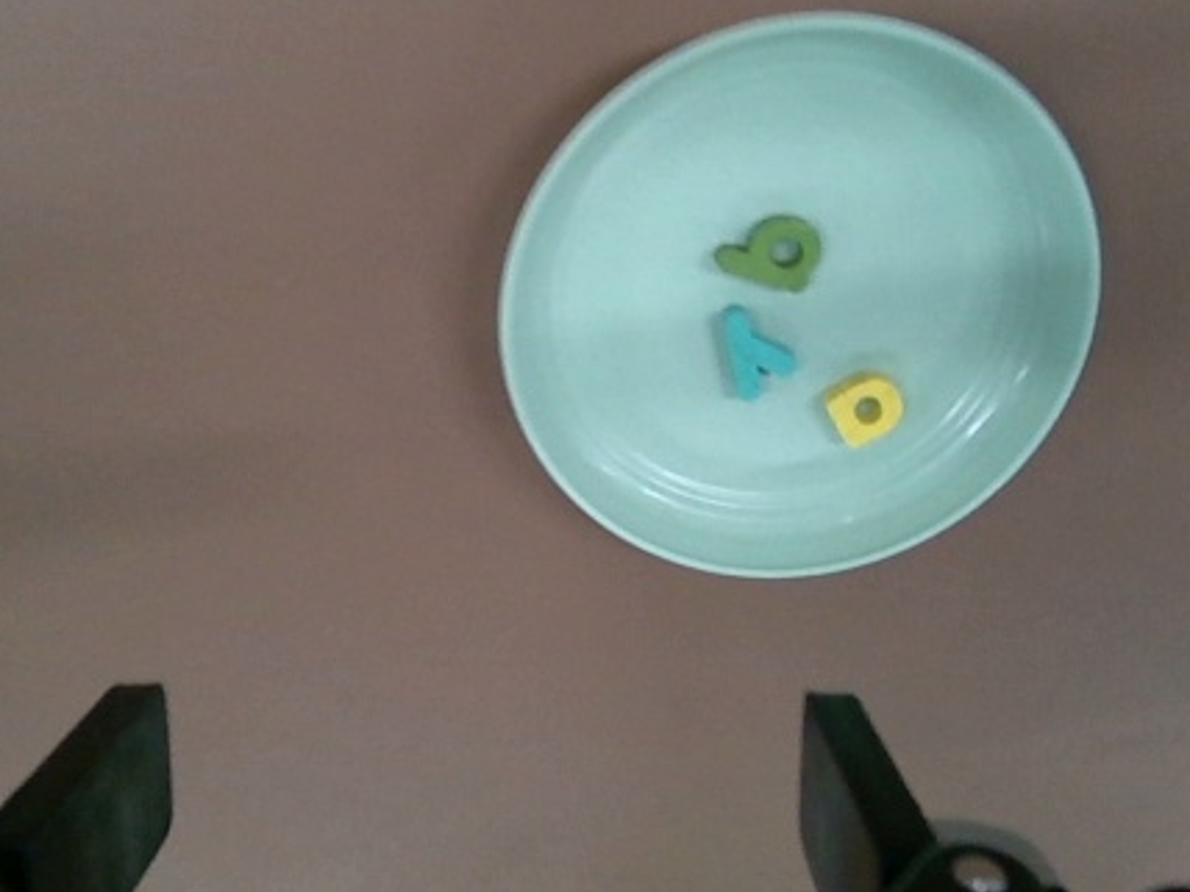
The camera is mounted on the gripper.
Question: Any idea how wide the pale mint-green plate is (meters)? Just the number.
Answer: 0.200

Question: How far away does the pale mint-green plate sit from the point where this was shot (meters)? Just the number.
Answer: 0.351

